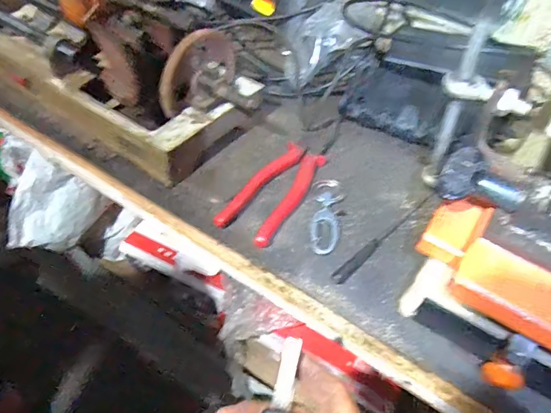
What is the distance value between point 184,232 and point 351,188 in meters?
0.168

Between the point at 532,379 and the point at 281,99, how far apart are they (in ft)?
1.203

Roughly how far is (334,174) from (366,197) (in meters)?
0.042

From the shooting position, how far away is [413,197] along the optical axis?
42.4 centimetres

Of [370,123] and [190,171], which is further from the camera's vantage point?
[370,123]

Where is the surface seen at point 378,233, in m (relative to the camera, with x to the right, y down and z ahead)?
(0.094, 0.025, 0.393)

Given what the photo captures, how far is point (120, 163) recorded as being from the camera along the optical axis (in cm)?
42.8

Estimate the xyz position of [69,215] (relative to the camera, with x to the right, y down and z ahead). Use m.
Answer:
(-0.311, 0.013, 0.653)

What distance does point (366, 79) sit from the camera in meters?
0.492

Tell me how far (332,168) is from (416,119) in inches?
4.30

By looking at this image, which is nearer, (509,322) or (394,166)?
(509,322)

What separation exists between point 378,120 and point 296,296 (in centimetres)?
22.4

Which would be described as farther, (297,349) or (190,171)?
(190,171)

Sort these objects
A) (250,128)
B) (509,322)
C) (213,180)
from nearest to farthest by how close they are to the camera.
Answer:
(509,322) < (213,180) < (250,128)

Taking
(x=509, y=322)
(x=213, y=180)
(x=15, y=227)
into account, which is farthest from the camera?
(x=15, y=227)

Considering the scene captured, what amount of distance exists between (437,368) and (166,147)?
284 millimetres

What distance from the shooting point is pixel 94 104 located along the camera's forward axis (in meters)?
0.411

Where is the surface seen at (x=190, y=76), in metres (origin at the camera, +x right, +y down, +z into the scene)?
(-0.079, -0.121, 0.403)

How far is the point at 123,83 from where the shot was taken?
0.408 m

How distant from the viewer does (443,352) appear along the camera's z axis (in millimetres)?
326

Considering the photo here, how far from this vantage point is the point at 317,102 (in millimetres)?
502

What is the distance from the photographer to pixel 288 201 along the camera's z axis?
0.400 m

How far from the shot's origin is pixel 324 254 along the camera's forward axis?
374 millimetres
